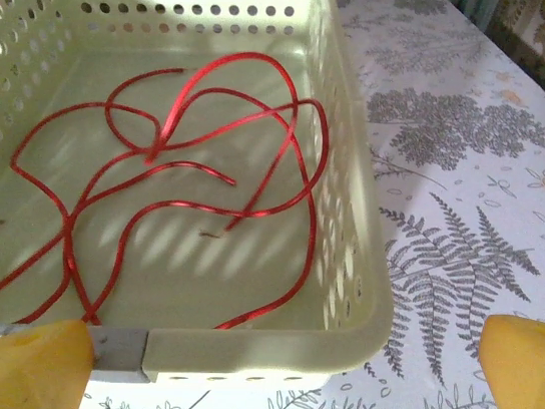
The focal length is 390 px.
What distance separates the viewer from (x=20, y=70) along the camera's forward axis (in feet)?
0.822

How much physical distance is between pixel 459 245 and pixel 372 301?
0.419 ft

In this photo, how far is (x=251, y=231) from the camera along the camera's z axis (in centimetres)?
21.9

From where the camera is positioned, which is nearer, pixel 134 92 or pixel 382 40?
pixel 134 92

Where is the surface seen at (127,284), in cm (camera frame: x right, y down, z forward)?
(-7.2, 4.0, 19.8)

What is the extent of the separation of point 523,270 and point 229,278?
6.17 inches

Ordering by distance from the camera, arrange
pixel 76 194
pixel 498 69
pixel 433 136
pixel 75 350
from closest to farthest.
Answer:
1. pixel 75 350
2. pixel 76 194
3. pixel 433 136
4. pixel 498 69

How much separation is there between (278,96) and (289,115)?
0.077 feet

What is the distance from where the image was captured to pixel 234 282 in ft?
0.654

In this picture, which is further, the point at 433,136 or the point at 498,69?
the point at 498,69

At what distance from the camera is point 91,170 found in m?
0.244

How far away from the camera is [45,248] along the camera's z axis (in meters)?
0.206

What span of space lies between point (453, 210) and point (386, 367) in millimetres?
106

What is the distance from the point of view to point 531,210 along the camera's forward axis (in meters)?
0.232

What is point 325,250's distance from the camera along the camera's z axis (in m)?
0.195

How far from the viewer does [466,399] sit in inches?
6.61

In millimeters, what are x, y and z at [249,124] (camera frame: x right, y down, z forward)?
(-16, -56, 273)

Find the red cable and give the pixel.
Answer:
(150, 155)
